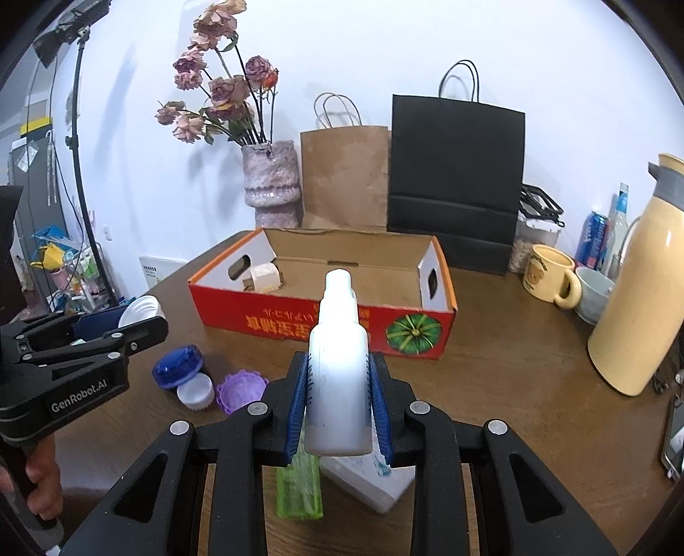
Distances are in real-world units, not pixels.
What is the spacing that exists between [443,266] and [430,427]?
292 mm

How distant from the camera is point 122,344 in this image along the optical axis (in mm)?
107

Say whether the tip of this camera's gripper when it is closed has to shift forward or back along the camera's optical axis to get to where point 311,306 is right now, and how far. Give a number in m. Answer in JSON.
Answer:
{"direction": "forward", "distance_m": 0.143}

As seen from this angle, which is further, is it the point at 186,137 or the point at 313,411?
the point at 186,137

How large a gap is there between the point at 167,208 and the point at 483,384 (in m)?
1.073

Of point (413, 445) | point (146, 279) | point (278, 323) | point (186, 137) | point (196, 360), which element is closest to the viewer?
point (413, 445)

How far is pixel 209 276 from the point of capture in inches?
13.51

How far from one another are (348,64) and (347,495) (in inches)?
28.22

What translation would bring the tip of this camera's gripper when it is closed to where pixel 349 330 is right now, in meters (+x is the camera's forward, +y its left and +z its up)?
(-0.014, -0.004, 0.019)

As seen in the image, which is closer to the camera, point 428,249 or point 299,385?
point 299,385

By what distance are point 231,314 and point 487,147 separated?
48.6 cm

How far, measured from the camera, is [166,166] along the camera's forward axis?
2.353 ft

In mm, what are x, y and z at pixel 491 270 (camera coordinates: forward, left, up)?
(454, -303, 39)

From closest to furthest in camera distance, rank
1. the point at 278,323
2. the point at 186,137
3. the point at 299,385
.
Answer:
the point at 299,385
the point at 278,323
the point at 186,137

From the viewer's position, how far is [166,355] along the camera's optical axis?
25.2 centimetres

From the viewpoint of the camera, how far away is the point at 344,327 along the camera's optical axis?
4.59 inches

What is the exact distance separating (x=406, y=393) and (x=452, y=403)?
18.5 cm

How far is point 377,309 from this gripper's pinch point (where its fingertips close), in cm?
13.4

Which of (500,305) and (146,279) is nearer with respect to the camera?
(500,305)

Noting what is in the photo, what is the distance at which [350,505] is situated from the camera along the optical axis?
149mm

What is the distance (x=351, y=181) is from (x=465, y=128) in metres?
0.259

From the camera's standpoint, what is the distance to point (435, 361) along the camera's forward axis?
10.99 inches

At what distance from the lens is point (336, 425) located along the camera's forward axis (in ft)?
0.301

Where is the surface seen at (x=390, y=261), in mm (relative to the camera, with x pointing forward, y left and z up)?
(468, -95, 51)

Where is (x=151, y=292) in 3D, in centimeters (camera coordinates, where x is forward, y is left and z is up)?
(43.0, 37.3, -0.5)

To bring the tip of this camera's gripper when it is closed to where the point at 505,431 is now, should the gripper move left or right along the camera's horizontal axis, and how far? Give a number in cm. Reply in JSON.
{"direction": "right", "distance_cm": 4.8}

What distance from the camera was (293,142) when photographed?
0.513 m
